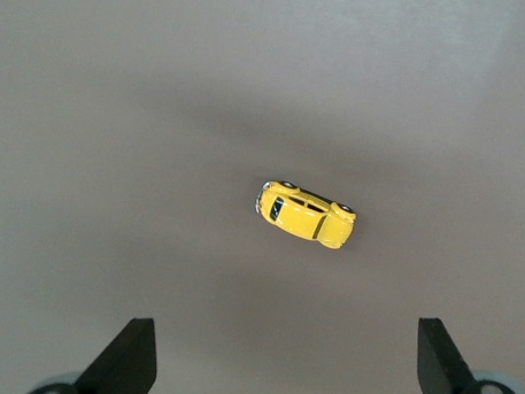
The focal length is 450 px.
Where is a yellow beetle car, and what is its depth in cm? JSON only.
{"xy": [308, 216], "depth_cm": 46.7}
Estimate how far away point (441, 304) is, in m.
0.52
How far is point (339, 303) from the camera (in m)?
0.53
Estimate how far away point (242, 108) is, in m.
0.48
